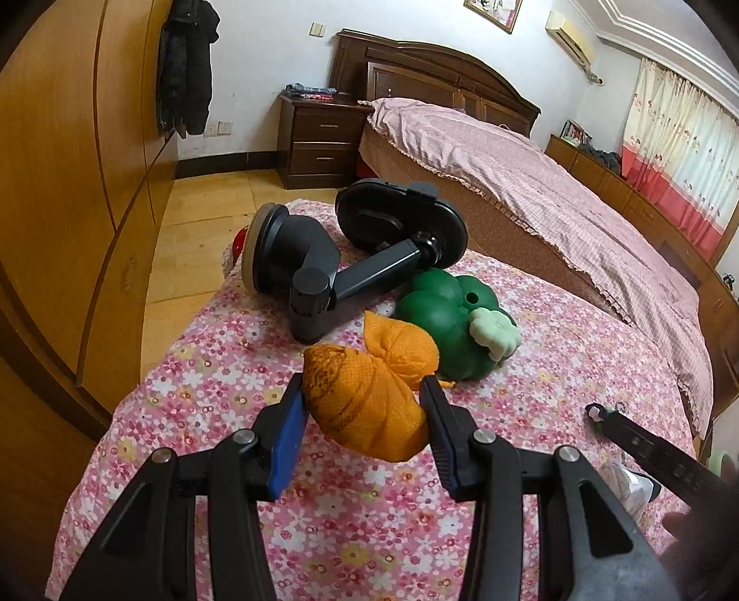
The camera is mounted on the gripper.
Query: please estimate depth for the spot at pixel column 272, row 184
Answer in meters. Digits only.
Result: 1.52
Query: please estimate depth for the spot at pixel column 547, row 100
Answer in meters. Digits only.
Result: 2.08
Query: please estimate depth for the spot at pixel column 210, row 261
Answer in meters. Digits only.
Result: 0.99
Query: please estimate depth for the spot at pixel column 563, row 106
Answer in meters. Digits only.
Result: 2.19
